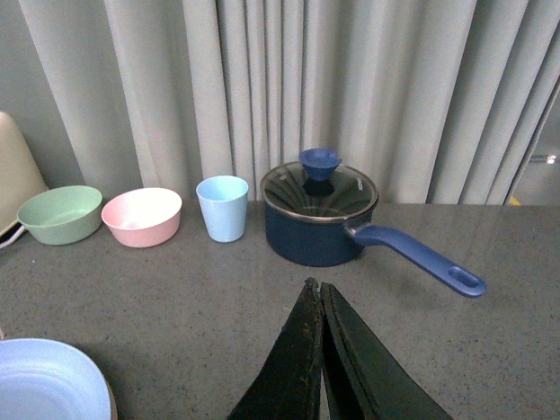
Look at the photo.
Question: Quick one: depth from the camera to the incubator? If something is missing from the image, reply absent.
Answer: absent

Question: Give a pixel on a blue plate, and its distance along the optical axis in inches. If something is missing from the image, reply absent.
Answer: column 38, row 385, 13.2 inches

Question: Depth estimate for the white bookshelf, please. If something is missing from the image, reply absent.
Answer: absent

